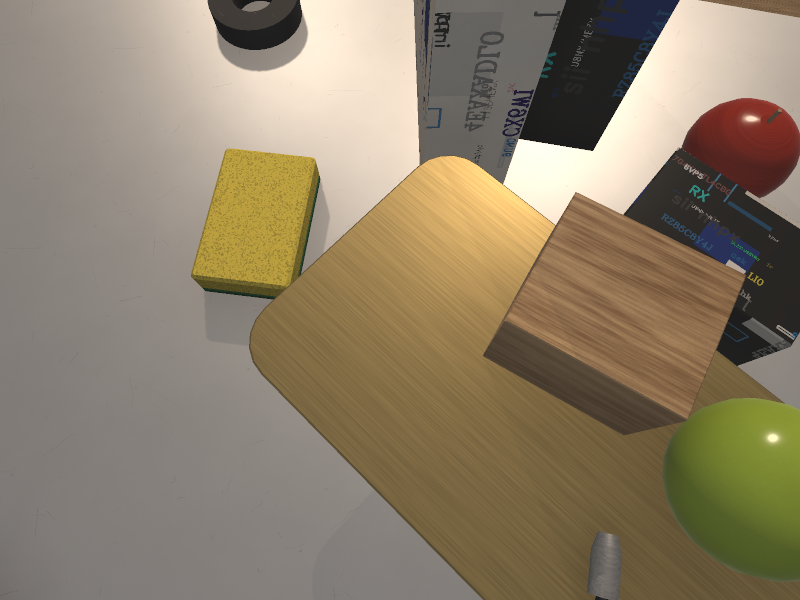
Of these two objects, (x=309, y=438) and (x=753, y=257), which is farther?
(x=309, y=438)

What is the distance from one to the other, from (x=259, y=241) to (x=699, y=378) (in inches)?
9.80

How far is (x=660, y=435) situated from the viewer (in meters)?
0.241

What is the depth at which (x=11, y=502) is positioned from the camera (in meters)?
0.305

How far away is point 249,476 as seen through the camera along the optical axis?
0.310 metres

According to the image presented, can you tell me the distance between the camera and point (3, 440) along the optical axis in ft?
1.039

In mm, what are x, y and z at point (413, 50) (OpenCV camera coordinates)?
(10, -194, 414)

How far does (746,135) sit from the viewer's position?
0.318 metres

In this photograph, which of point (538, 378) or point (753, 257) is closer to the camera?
point (538, 378)

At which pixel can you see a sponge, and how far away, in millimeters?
(257, 224), 336 millimeters

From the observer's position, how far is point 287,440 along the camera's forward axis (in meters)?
0.317

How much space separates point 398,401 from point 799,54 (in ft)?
1.390

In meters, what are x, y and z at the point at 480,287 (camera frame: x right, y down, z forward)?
(0.040, -0.006, 0.265)

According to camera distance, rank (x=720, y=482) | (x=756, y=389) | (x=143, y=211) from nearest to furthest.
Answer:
(x=720, y=482)
(x=756, y=389)
(x=143, y=211)

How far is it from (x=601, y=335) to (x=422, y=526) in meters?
0.111

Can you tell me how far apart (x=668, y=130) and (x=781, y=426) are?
27.0 centimetres

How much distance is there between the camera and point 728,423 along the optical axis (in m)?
0.195

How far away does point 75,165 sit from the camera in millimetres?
379
